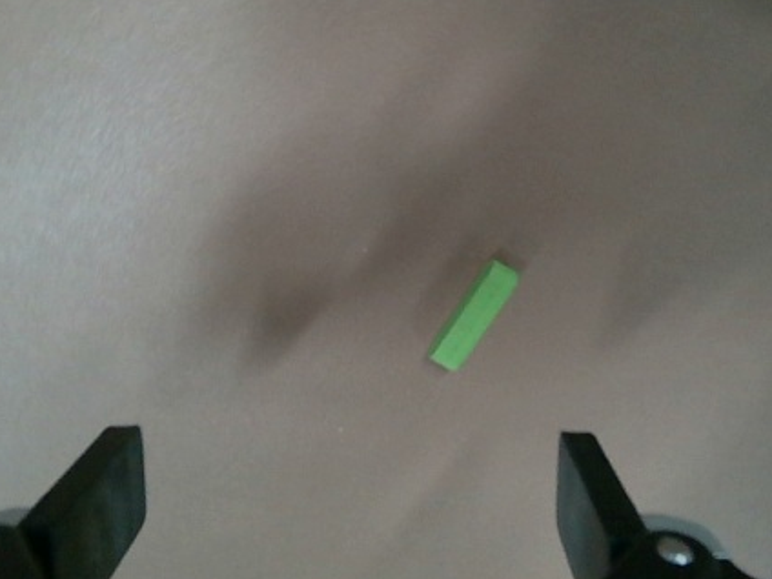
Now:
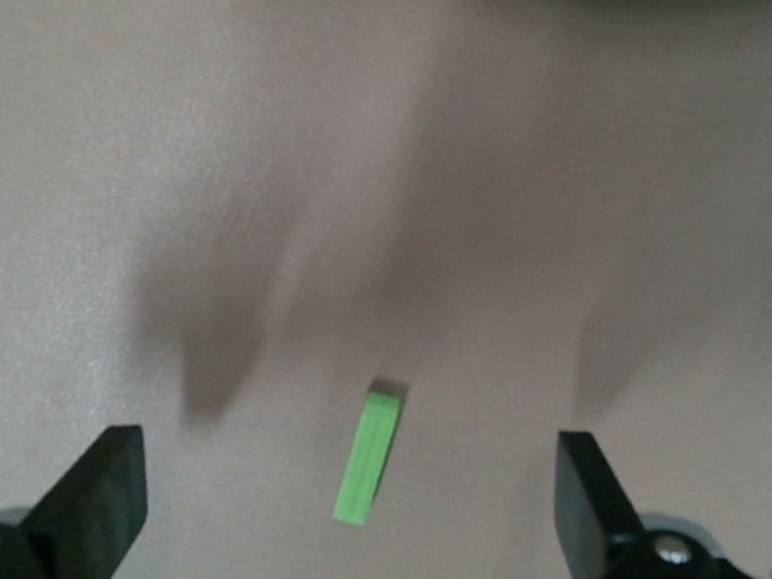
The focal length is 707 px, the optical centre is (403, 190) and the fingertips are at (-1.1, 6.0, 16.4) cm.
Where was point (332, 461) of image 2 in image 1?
[442, 310]
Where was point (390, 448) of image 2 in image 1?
[501, 309]
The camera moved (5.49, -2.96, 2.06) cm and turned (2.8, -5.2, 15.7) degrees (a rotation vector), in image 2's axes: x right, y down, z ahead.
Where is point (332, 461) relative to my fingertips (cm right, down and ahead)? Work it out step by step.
Match in image 1: (442, 310)
Lens distortion: small
With the camera's turn undone = (442, 310) rotated by (-2.8, 5.2, -15.7) degrees = (543, 323)
Shift in x = 543 − 332 = 211 px
Pixels from centre = 543 − 403 = 140 px
Depth = (focal length × move right − pixels from centre × move ahead) ÷ shift = (707 × 5.49 − 140 × 2.06) ÷ 211 = (3881.43 − 288.4) ÷ 211 = 3593.03 ÷ 211 = 17.0 cm
Right of the camera = (x − centre x) × depth ÷ focal length = (332 − 403) × 17.0 ÷ 707 = -1.7 cm
Down from the camera = (y − centre y) × depth ÷ focal length = (461 − 190) × 17.0 ÷ 707 = 6.5 cm
From the fingertips = (right, down, depth) − fingertips = (-1.7, 6.5, 17.0) − (-1.1, 6.0, 16.4) = (-0.6, 0.5, 0.6) cm
If I closed now, would that point be between the fingertips? maybe
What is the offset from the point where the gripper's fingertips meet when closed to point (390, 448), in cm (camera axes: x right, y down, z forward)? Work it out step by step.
Match in image 1: (501, 309)
Lens distortion: small
With the camera's turn undone = (501, 309) rotated by (-2.8, 5.2, -15.7) degrees = (602, 306)
Shift in x = 602 − 390 = 212 px
Pixels from centre = 602 − 403 = 199 px
Depth = (focal length × move right − pixels from centre × move ahead) ÷ shift = (707 × 5.49 − 199 × 2.06) ÷ 212 = (3881.43 − 409.94) ÷ 212 = 3471.49 ÷ 212 = 16.4 cm
Right of the camera = (x − centre x) × depth ÷ focal length = (390 − 403) × 16.4 ÷ 707 = -0.3 cm
Down from the camera = (y − centre y) × depth ÷ focal length = (448 − 190) × 16.4 ÷ 707 = 6.0 cm
From the fingertips = (right, down, depth) − fingertips = (-0.3, 6.0, 16.4) − (-1.1, 6.0, 16.4) = (0.8, 0.0, 0.0) cm
If I closed now, would that point be between the fingertips? yes
